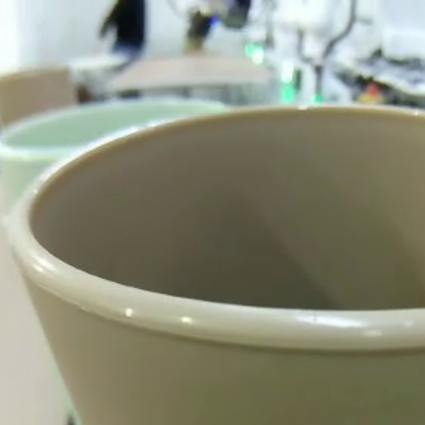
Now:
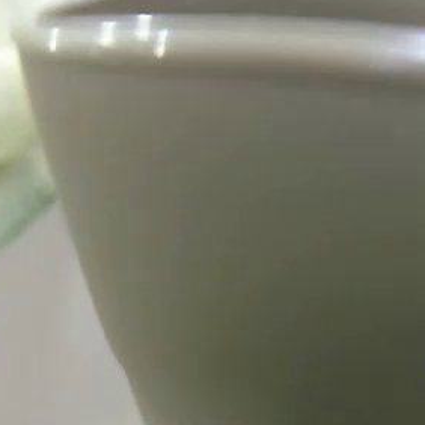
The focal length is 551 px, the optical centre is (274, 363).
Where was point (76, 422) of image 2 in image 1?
out of view
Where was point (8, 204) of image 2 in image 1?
out of view
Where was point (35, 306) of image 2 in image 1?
out of view
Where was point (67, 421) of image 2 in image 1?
out of view
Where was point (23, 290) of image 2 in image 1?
out of view
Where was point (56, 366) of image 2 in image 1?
out of view
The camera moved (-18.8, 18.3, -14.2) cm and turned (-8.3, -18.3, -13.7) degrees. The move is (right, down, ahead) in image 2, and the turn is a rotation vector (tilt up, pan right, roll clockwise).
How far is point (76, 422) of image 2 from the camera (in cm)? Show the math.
Same point in image 1: out of view, so can't triangulate
Depth ≈ 21.1 cm
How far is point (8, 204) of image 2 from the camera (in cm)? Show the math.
Same point in image 1: out of view, so can't triangulate
Depth ≈ 47.8 cm
